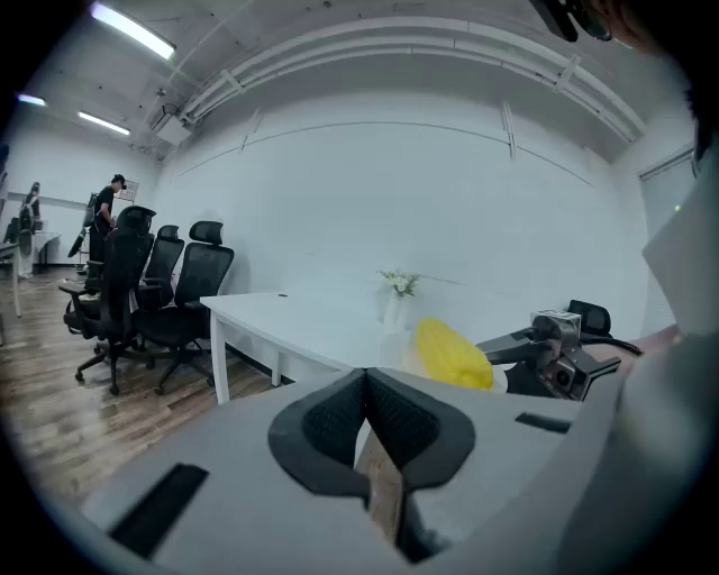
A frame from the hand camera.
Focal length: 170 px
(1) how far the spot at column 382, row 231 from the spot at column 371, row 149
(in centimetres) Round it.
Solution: The distance of the spot at column 382, row 231 from the spot at column 371, row 149 is about 65 centimetres.
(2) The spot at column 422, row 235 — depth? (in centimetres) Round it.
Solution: Looking through the camera, the spot at column 422, row 235 is about 99 centimetres away.
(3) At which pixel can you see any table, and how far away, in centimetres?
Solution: column 303, row 316, 79 centimetres
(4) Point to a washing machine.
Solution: There isn't a washing machine in this view.
